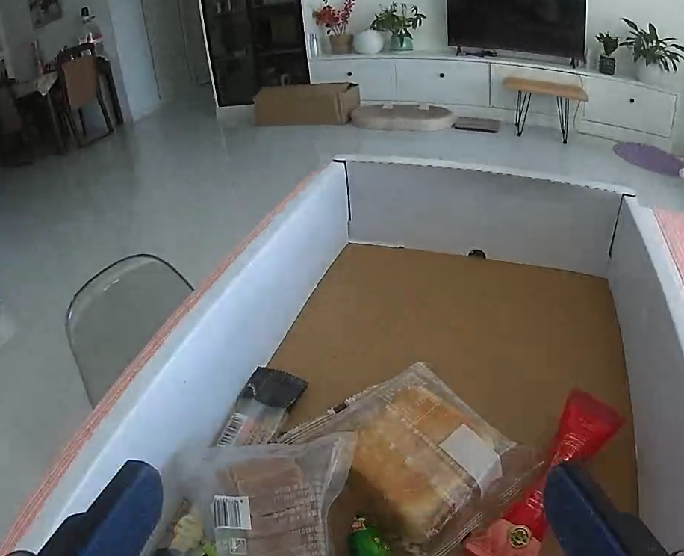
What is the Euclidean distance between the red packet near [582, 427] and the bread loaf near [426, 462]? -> 11.4 centimetres or so.
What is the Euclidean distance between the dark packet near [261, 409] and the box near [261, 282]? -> 9.7 centimetres or so.
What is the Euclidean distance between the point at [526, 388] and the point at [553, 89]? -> 246.9 centimetres or so.
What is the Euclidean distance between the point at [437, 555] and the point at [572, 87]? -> 271.7 centimetres or so.
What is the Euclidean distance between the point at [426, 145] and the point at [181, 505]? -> 231.5 centimetres or so.
